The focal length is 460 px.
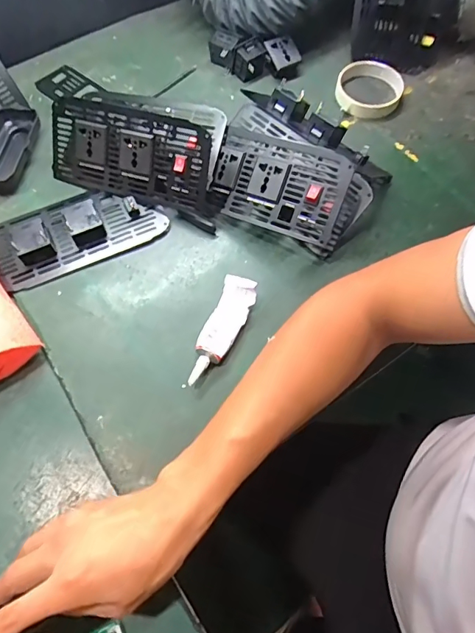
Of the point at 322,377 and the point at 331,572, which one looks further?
the point at 331,572

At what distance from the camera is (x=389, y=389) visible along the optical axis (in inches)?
28.42

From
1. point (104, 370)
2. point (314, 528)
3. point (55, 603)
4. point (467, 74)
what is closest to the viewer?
point (55, 603)

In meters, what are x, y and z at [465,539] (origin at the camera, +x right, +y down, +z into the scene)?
(0.174, 0.170, 0.351)

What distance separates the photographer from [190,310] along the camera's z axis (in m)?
0.472

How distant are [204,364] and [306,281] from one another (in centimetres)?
14.4

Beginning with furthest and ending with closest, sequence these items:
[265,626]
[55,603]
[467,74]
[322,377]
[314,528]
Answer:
[265,626] > [467,74] > [314,528] > [322,377] > [55,603]

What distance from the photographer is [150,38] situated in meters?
0.640

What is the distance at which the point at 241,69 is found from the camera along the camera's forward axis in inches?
23.36

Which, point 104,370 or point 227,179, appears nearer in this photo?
point 104,370

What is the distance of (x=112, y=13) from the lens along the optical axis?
0.643 metres

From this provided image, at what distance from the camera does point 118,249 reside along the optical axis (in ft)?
1.627

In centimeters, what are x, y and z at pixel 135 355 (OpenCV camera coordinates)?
(-9.9, 3.8, 44.9)

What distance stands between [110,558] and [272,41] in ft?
1.969

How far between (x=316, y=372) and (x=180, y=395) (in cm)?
13.4

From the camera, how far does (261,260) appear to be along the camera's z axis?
0.500m

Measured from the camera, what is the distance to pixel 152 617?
1.181 feet

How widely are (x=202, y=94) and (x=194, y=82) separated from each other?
0.018m

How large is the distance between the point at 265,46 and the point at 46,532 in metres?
0.591

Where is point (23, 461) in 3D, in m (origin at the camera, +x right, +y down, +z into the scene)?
(-0.190, 0.128, 0.412)

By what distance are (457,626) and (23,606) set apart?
0.316m

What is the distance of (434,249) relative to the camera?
1.198ft

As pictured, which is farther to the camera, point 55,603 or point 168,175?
point 168,175
